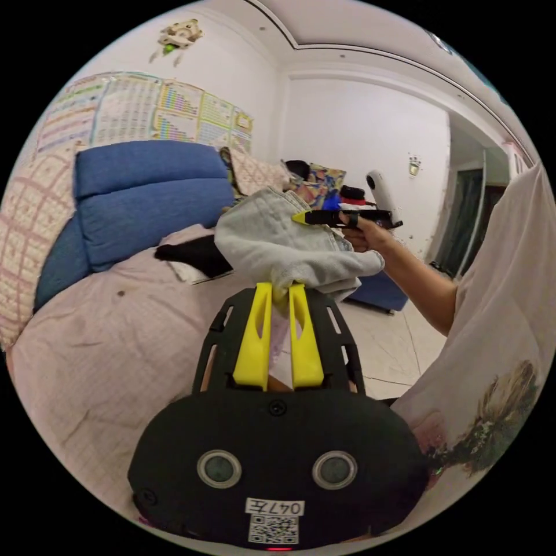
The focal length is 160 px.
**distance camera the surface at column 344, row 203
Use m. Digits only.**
2.62

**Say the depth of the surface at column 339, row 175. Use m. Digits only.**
2.66

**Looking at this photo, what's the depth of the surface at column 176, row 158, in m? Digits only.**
0.94

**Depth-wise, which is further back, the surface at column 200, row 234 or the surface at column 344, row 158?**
surface at column 344, row 158

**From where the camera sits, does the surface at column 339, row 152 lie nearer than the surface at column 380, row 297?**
No.

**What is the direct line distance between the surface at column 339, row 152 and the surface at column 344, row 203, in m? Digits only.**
1.24

